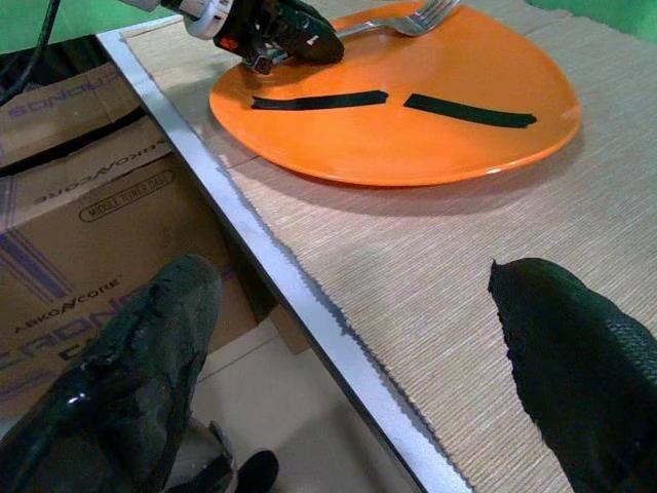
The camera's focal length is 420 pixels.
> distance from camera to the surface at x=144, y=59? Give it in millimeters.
Around 361 mm.
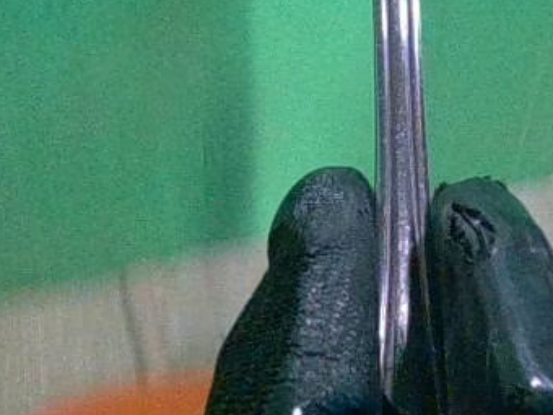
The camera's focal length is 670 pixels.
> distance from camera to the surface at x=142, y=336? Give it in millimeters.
Around 304 mm.
